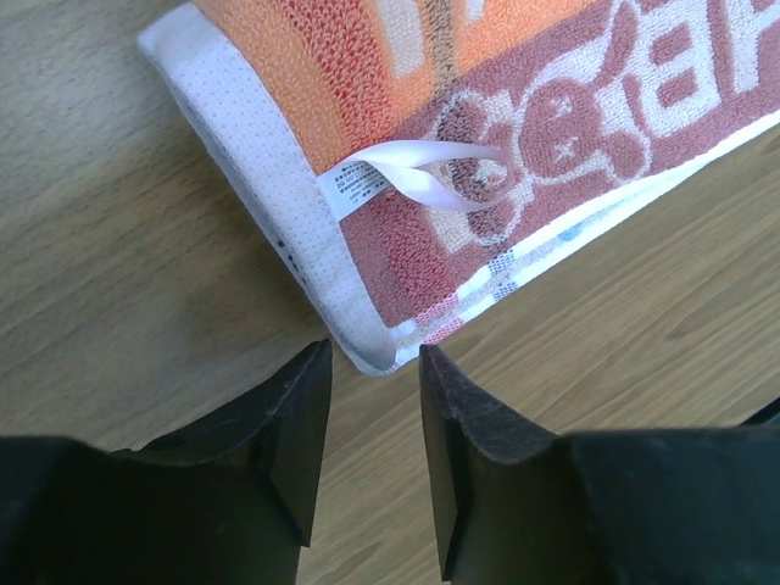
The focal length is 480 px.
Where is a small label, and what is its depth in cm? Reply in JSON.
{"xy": [350, 183], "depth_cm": 12.0}
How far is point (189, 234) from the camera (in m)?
0.138
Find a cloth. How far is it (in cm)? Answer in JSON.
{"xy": [611, 98], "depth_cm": 15.3}
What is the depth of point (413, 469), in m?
0.212
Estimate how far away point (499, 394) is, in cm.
21.0
